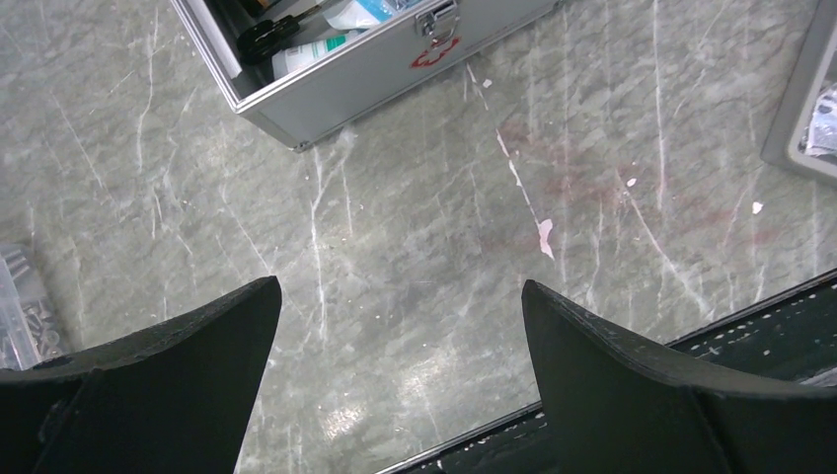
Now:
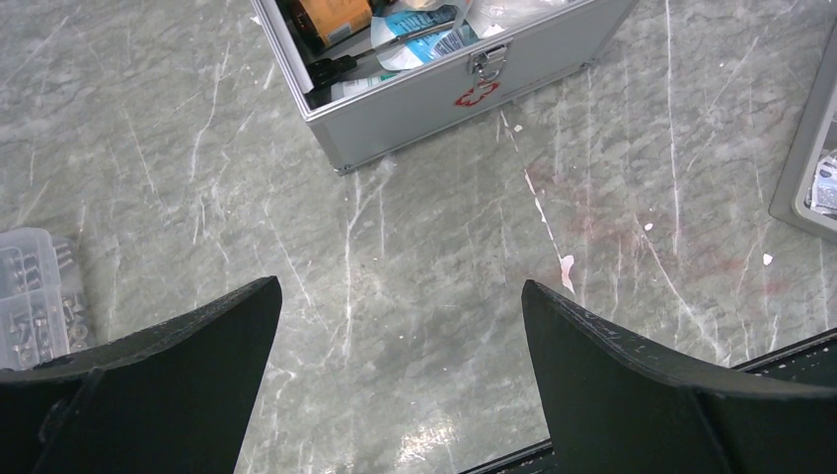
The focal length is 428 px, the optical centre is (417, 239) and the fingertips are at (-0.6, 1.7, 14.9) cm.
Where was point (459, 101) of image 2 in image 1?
[416, 62]
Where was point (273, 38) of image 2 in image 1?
[186, 16]
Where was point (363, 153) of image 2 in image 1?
[319, 127]
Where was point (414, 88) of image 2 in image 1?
[360, 58]
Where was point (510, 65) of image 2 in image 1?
[466, 20]
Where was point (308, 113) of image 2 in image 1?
[237, 103]
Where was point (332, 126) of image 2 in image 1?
[271, 112]
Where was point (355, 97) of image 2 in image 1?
[293, 77]
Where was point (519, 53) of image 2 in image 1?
[474, 6]
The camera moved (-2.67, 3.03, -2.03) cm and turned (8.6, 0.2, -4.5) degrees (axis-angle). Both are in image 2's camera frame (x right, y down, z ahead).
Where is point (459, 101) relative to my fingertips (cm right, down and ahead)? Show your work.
In image 1: (416, 62)
Lens distortion: small
Without the rotation = (416, 62) rotated by (-8.6, -0.2, 4.5) degrees = (425, 134)
Parallax in x = 425 - 459 = -34 px
Pixels from centre = 425 - 417 = 8 px
Depth = (focal length * move right - pixels from centre * move ahead) / parallax = (428 * (-2.67) - 8 * (-2.03)) / (-34) = (-1142.76 - (-16.24)) / (-34) = -1126.52 / (-34) = 33.1 cm
Right of the camera = (x - centre x) * depth / focal length = (459 - 417) * 33.1 / 428 = 3.2 cm
Down from the camera = (y - centre y) * depth / focal length = (101 - 239) * 33.1 / 428 = -10.7 cm
Offset = (right, down, depth) - fingertips = (3.2, -10.7, 33.1) - (-0.6, 1.7, 14.9) = (3.8, -12.4, 18.2) cm
Between the fingers? no
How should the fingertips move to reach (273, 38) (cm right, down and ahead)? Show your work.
In image 1: (186, 16)
Lens distortion: small
Without the rotation = (186, 16) rotated by (-8.6, -0.2, 4.5) degrees = (214, 76)
Parallax in x = 214 - 273 = -59 px
Pixels from centre = 214 - 417 = -203 px
Depth = (focal length * move right - pixels from centre * move ahead) / parallax = (428 * (-2.67) - (-203) * (-2.03)) / (-59) = (-1142.76 - 412.09) / (-59) = -1554.85 / (-59) = 26.4 cm
Right of the camera ≈ -8.9 cm
Down from the camera ≈ -12.5 cm
Offset = (right, down, depth) - fingertips = (-8.9, -12.5, 26.4) - (-0.6, 1.7, 14.9) = (-8.3, -14.2, 11.5) cm
Between the fingers? no
